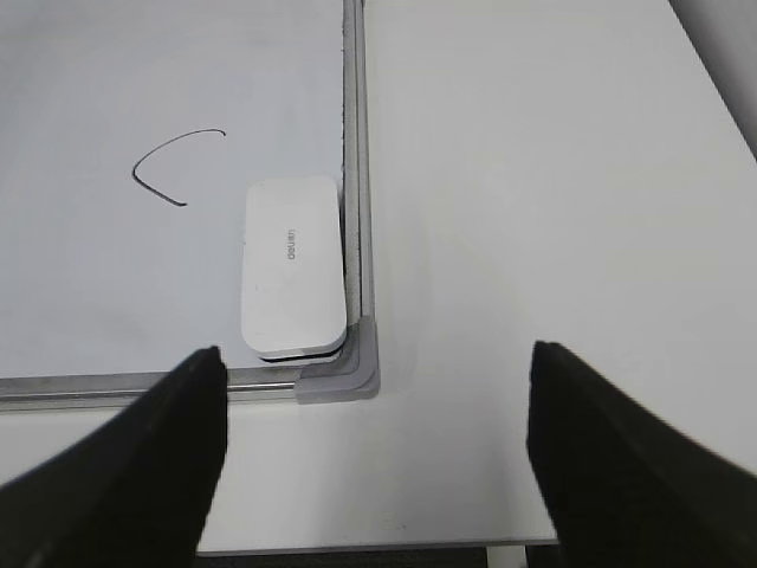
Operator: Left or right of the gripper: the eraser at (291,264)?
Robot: Should be left.
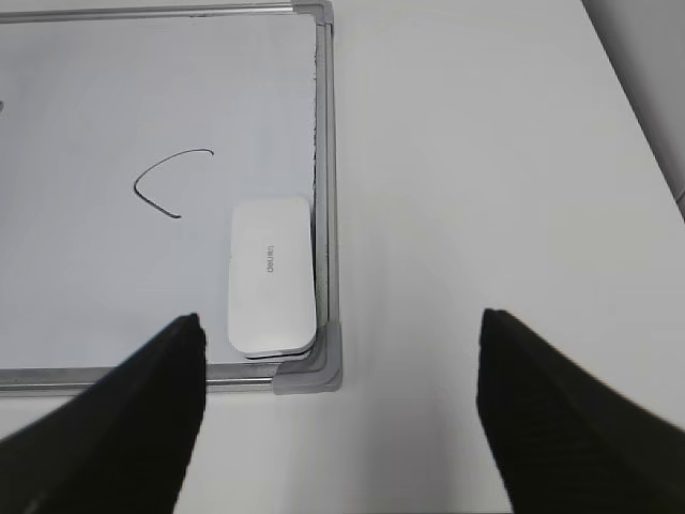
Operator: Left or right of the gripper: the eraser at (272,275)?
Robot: Should be left.
